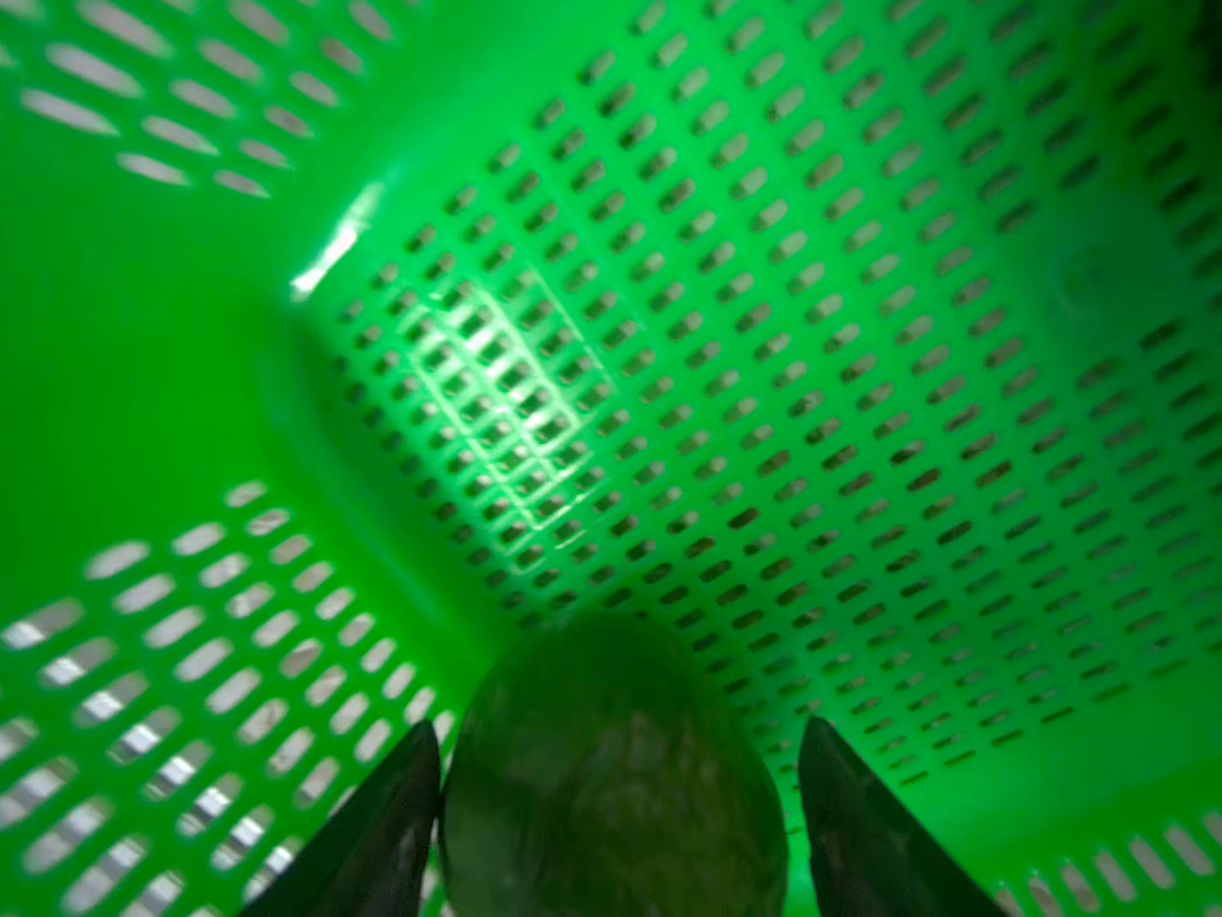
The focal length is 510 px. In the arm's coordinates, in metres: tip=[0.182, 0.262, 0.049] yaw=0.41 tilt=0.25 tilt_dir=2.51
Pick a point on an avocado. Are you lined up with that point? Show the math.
Avocado: at (612, 802)
Where the gripper would land: (623, 748)
Gap right in the image ~ 0.000 m
Gap up in the image ~ 0.005 m (measured in the arm's xy plane; from this camera angle, the point appears below the landing spot)
Image right, in the arm's axes = (cos(yaw), sin(yaw)) = (cos(0.41), sin(0.41)) = (0.917, 0.399)
Image up, in the arm's axes = (-sin(yaw), cos(yaw)) = (-0.399, 0.917)
Move = gap right * image right + gap up * image up = 0.000 * (0.917, 0.399) + 0.005 * (-0.399, 0.917) = (-0.002, 0.005) m
Goal = tip + move = (0.182, 0.262) + (-0.002, 0.005) = (0.180, 0.267) m
Length of the move = sqrt((-0.002)**2 + 0.005**2) = 0.005 m
Lined up (within 0.02 m)? 0.005 < 0.02, so yes
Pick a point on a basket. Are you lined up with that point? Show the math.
Basket: at (851, 396)
Where the gripper would land: (623, 748)
Gap right in the image ~ 0.045 m
Gap up in the image ~ 0.057 m
Image right, in the arm's axes = (cos(yaw), sin(yaw)) = (cos(0.41), sin(0.41)) = (0.917, 0.399)
Image up, in the arm's axes = (-sin(yaw), cos(yaw)) = (-0.399, 0.917)
Move = gap right * image right + gap up * image up = 0.045 * (0.917, 0.399) + 0.057 * (-0.399, 0.917) = (0.019, 0.070) m
Goal = tip + move = (0.182, 0.262) + (0.019, 0.070) = (0.201, 0.332) m
Length of the move = sqrt(0.019**2 + 0.070**2) = 0.073 m
Lined up (within 0.02 m)? 0.073 >= 0.02, so no
